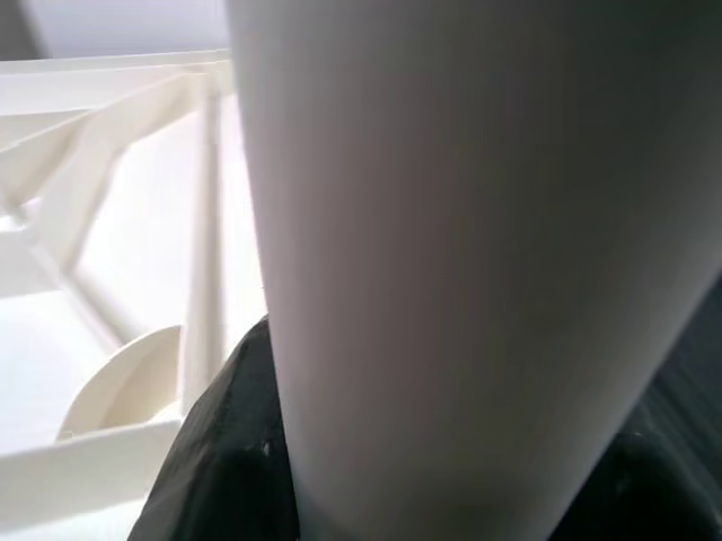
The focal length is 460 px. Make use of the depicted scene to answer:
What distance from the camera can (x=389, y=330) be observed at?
0.190 feet

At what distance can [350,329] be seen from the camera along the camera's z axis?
2.35 inches

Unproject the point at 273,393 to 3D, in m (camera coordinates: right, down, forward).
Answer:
(-0.012, 0.018, 0.064)

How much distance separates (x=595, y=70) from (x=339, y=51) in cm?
2.5

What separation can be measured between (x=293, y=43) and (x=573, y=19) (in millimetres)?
28

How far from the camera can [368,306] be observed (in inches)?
2.26

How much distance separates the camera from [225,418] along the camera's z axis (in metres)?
0.061

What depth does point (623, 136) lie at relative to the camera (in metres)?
0.047

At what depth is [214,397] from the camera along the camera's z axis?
64 millimetres

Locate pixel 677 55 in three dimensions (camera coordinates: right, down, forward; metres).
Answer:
(0.030, -0.020, 0.043)

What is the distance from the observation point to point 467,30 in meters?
0.043

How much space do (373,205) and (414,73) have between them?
14 mm

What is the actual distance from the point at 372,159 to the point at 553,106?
0.019m

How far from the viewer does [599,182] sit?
0.159 ft

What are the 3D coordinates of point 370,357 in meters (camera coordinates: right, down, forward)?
(0.001, 0.012, 0.060)

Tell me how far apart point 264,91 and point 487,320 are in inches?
1.52

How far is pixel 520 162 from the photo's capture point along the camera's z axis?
0.047 meters
